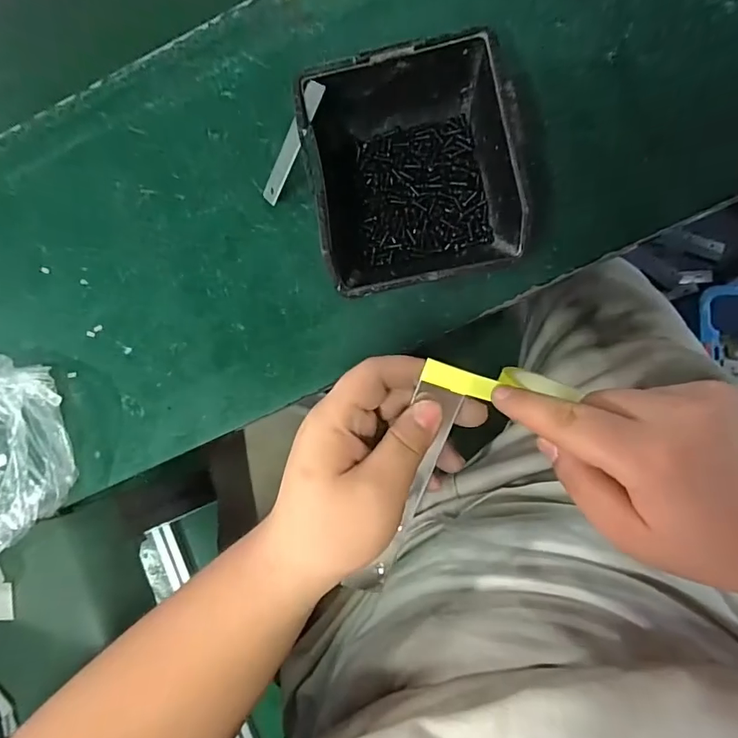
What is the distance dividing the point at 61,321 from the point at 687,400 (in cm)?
39.7

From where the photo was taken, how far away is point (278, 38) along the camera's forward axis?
0.353 meters

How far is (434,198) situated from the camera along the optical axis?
1.045 feet

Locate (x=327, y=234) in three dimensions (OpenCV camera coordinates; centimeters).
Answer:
(-2.3, -7.6, 27.1)

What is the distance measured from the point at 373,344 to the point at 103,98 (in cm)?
28.5

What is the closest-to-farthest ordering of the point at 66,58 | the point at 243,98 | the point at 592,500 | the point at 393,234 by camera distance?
1. the point at 592,500
2. the point at 393,234
3. the point at 243,98
4. the point at 66,58

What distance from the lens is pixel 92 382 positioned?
34.9 cm

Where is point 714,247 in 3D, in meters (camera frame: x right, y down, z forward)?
(0.723, -0.255, 1.012)

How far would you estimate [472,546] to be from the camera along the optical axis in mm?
349

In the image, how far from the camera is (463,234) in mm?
314

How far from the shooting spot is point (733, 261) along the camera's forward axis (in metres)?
1.032

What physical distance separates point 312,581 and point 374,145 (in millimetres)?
274

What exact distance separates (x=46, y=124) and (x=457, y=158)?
31.7 cm

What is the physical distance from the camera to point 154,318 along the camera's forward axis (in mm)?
350

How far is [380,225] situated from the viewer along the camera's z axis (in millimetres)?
319

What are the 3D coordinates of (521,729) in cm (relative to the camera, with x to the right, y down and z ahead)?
(6.9, 16.3, 21.9)

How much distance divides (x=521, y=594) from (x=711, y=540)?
0.140 m

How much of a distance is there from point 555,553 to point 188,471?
1.211ft

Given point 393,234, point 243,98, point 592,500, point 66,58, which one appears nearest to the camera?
point 592,500

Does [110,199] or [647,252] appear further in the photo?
[647,252]

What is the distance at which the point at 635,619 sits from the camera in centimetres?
27.3

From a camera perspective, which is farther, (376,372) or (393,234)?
(393,234)

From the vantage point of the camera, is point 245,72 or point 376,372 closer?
point 376,372
